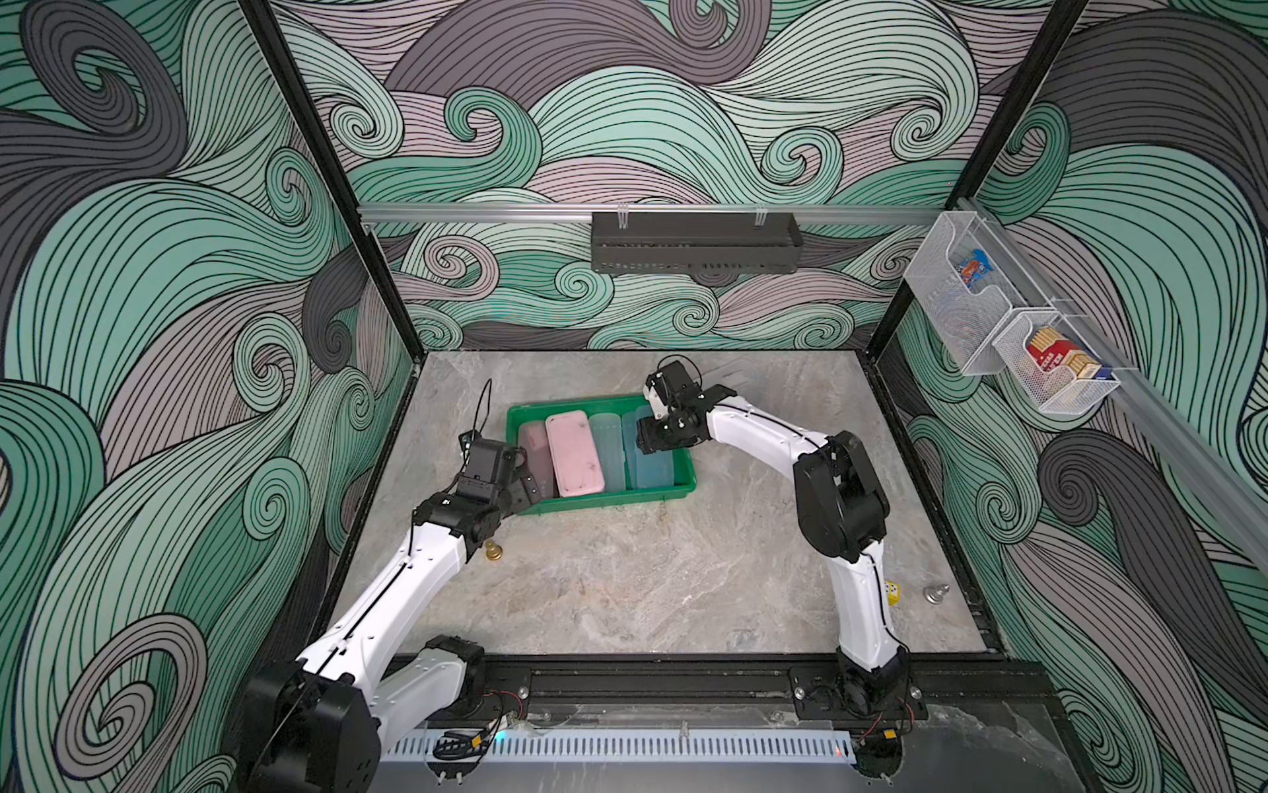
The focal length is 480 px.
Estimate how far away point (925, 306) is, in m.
0.93
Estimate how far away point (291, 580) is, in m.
0.81
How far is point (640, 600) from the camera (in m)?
0.85
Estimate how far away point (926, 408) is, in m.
1.07
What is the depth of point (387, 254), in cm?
106.1
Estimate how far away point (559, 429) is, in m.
1.02
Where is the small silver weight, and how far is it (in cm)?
(932, 594), 83.1 cm
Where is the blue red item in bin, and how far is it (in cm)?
(976, 266), 84.7 cm
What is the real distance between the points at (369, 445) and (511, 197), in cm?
61.8
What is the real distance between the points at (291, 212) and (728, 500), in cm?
95.2
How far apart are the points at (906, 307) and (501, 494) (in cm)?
101.6
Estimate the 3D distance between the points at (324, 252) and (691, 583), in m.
0.92
